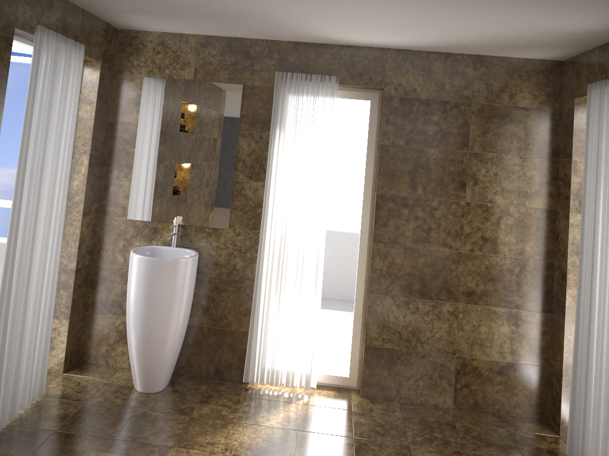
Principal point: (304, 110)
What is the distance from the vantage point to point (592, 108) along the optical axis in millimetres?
3155

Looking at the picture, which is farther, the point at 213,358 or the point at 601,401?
the point at 213,358

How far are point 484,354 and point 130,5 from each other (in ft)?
11.0

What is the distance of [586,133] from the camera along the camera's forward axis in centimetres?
319

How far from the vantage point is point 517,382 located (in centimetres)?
354

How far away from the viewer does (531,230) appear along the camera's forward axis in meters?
3.62

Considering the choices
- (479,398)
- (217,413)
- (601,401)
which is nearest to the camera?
(601,401)

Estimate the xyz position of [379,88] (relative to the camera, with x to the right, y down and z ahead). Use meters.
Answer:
(0.55, -0.16, 3.82)

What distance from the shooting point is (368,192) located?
3.83 m

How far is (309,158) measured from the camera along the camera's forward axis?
3.78 meters

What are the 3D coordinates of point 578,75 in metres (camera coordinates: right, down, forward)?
(1.85, -0.23, 3.47)

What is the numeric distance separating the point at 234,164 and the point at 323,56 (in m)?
1.05

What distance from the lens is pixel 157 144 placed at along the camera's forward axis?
3.86 meters

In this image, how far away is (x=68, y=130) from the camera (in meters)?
3.29

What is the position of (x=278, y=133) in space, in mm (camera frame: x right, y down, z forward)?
(-196, 177, 3802)

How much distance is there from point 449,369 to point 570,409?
2.53ft

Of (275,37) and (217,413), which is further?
(275,37)

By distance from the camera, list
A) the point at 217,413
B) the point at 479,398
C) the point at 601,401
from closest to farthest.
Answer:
the point at 601,401 < the point at 217,413 < the point at 479,398

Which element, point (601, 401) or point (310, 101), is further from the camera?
point (310, 101)

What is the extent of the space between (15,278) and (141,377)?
110cm

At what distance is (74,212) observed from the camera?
3.66 meters

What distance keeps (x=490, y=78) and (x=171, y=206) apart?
8.29ft

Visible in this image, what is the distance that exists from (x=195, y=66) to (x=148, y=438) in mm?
2402
